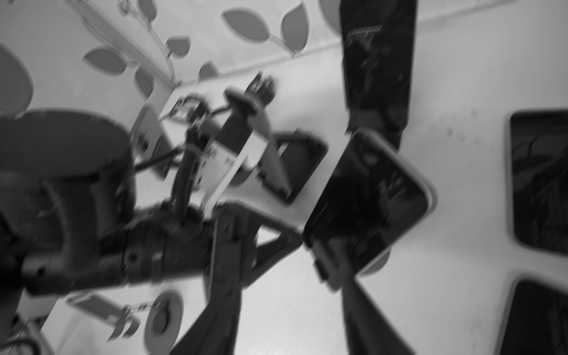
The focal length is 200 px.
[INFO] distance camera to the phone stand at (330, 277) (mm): 201
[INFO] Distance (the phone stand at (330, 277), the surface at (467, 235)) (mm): 153
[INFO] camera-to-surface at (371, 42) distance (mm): 208
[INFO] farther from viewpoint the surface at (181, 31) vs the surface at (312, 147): surface at (181, 31)
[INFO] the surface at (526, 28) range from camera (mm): 275
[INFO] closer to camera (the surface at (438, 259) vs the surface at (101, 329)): surface at (438, 259)
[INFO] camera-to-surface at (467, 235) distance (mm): 213
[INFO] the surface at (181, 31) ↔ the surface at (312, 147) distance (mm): 514
